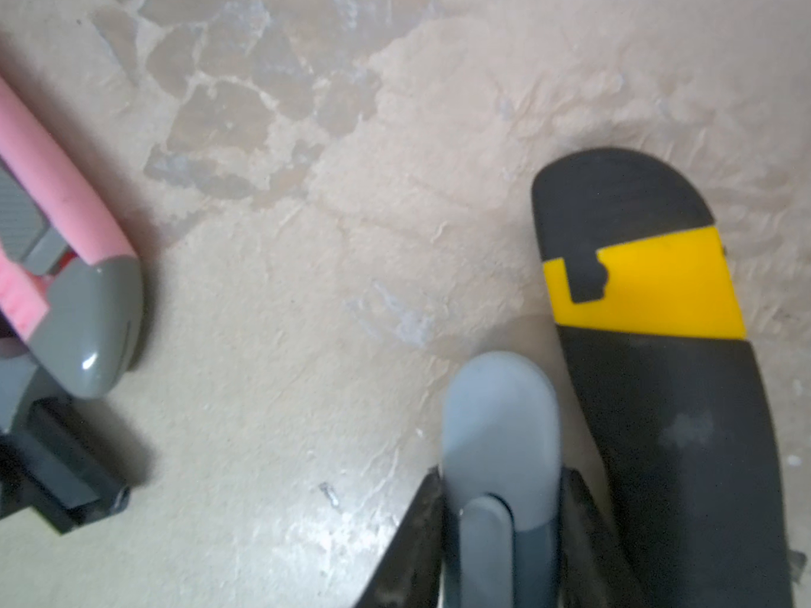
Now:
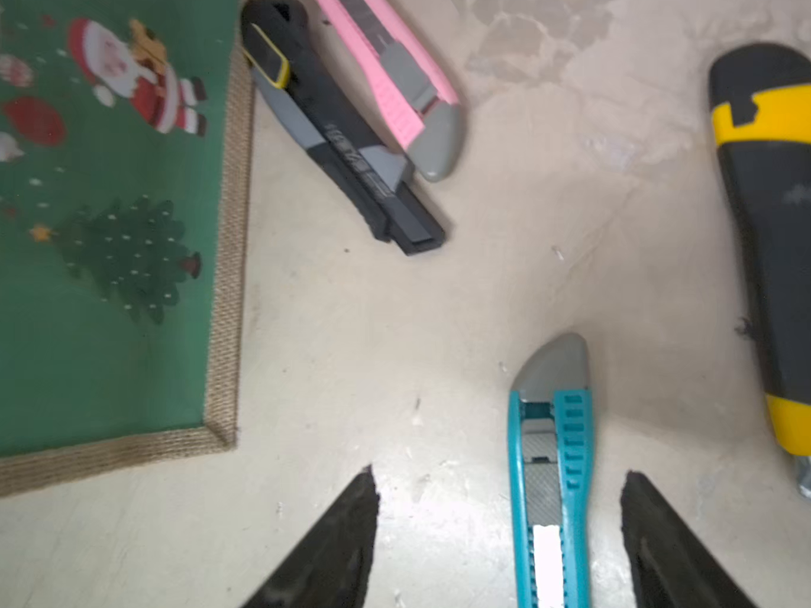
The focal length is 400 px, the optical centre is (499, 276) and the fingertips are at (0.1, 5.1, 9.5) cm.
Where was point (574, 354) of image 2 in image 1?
out of view
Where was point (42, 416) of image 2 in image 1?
out of view
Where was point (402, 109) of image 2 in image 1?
[8, 274]
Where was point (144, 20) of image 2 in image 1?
out of view
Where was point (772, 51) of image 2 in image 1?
[624, 162]
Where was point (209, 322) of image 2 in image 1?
out of view
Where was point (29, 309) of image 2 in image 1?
out of view
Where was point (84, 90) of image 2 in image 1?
out of view
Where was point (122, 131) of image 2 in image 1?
out of view
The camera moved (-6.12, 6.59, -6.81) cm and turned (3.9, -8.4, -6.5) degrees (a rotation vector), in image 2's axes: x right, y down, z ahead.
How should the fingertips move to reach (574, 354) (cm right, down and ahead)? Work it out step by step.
Match in image 1: out of view, so can't triangulate
Depth by eye ≈ 16.0 cm
Right of the camera ≈ 3.0 cm
Down from the camera ≈ 2.9 cm
Offset = (right, down, depth) − fingertips = (3.0, 2.9, 16.0) − (0.1, 5.1, 9.5) = (2.9, -2.2, 6.5) cm
Would closing now pinch that exact spot? no
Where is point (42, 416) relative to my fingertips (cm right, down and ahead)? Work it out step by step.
Match in image 1: out of view, so can't triangulate
Depth by eye ≈ 14.6 cm
Right of the camera ≈ -16.8 cm
Down from the camera ≈ 4.8 cm
Offset = (right, down, depth) − fingertips = (-16.8, 4.8, 14.6) − (0.1, 5.1, 9.5) = (-16.9, -0.3, 5.1) cm
Would closing now pinch that exact spot? no
